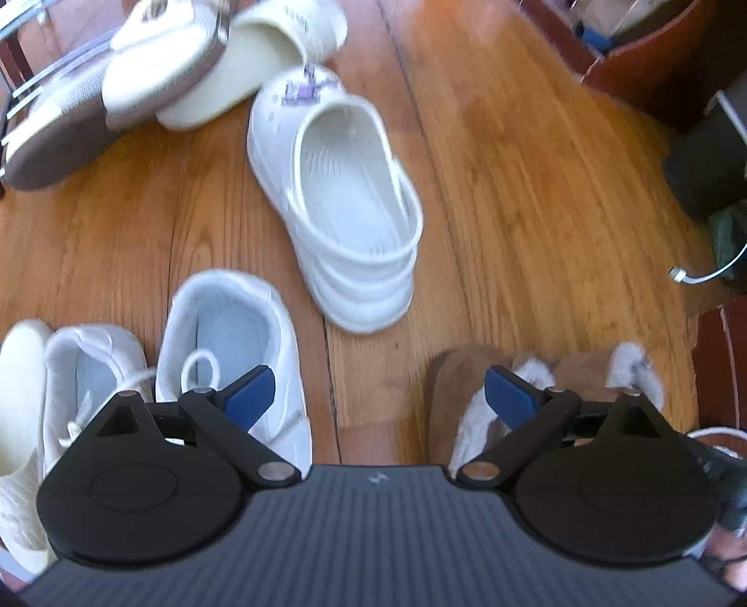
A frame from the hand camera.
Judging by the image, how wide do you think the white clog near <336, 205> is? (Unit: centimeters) Around 10.0 cm.
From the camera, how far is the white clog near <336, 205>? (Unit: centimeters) Around 26.1 cm.
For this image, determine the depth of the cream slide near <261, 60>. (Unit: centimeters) Around 29.7 cm.
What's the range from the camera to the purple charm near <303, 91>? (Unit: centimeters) Around 27.2 cm.
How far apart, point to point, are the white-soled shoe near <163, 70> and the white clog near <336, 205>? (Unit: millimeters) Around 173 mm.
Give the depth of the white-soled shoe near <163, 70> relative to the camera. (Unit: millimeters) Around 172 mm.
